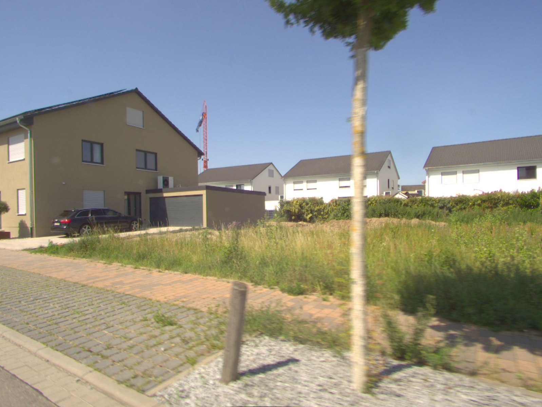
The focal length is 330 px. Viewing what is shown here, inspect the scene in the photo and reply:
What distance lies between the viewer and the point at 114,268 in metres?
8.24

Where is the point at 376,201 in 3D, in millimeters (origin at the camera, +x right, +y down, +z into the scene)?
(9732, -186, 31114)

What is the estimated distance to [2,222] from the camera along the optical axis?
18.9 metres

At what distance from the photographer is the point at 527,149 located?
122ft

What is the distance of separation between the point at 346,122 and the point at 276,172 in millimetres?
58721

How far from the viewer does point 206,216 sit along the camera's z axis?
20851 millimetres

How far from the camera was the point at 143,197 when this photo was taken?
2328cm

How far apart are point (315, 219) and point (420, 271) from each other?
94.9 ft

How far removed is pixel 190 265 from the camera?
7.95 meters

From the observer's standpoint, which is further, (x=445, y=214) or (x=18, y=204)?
(x=445, y=214)

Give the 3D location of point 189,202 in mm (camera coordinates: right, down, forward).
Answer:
(-5338, -72, 21598)

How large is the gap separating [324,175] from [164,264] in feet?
131

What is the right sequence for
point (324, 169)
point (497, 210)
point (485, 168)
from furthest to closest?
point (324, 169)
point (485, 168)
point (497, 210)

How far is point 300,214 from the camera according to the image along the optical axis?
35.0 metres

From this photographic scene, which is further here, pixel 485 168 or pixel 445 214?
pixel 485 168

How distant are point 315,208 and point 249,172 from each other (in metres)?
24.4

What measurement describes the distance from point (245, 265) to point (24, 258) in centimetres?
769

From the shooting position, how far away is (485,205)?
2653cm

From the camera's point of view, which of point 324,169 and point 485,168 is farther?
point 324,169

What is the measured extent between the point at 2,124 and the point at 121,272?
1593 cm

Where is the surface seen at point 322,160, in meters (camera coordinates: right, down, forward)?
(8.10, -6.54, 53.26)

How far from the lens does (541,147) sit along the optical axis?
36.6 metres

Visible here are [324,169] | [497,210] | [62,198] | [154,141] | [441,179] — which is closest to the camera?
[62,198]
